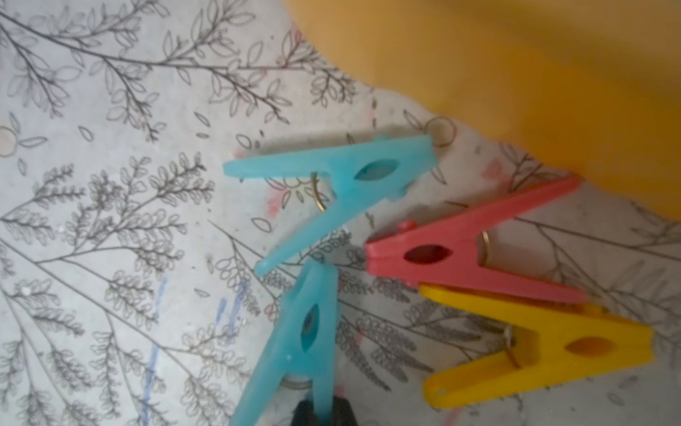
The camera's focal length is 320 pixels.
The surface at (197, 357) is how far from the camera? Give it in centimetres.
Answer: 9.7 centimeters
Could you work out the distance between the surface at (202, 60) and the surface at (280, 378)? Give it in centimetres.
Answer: 9.1 centimeters
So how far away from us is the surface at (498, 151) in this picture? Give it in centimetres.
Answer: 9.5 centimeters
